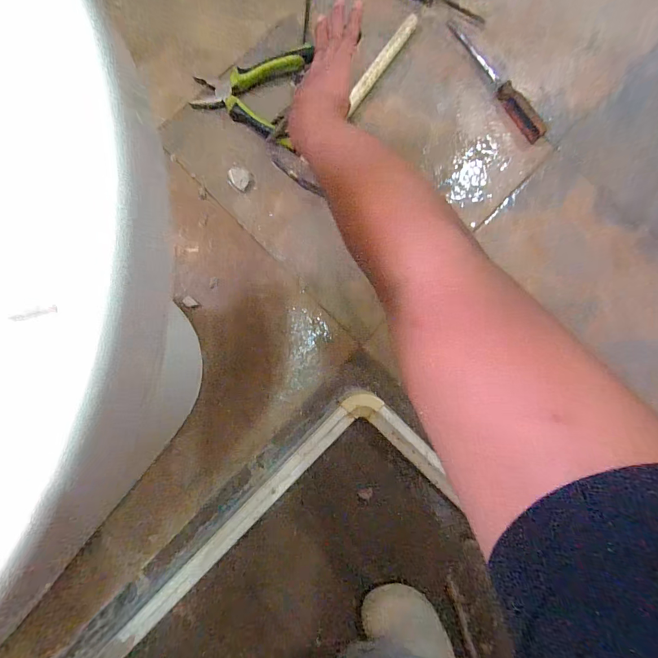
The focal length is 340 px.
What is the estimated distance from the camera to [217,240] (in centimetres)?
51.4

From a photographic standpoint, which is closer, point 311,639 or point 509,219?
point 311,639

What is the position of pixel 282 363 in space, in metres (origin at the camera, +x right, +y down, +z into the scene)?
(-0.071, 0.052, 0.513)

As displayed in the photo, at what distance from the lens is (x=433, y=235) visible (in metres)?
0.175

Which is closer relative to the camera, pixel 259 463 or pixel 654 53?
pixel 259 463

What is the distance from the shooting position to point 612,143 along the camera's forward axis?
0.555 m

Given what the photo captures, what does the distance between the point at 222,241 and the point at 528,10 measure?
651 millimetres

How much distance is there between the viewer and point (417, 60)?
54.2 centimetres

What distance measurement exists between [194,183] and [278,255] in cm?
16.5

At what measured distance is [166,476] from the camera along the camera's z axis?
0.494 metres

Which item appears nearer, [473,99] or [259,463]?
[259,463]

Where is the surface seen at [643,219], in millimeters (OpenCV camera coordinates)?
(516, -180, 552)

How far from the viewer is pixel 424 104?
548 mm

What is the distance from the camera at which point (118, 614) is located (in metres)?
0.487

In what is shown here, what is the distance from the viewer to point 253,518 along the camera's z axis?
18.23 inches

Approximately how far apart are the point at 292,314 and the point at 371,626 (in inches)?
17.20

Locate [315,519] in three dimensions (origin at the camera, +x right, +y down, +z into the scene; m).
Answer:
(-0.020, 0.288, 0.509)

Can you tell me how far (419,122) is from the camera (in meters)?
0.548

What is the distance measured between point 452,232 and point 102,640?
2.303 feet

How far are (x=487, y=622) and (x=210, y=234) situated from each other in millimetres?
520

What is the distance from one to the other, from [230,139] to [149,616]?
681mm

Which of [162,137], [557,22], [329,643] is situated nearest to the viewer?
[329,643]

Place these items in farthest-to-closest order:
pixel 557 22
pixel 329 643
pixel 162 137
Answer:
pixel 557 22, pixel 162 137, pixel 329 643
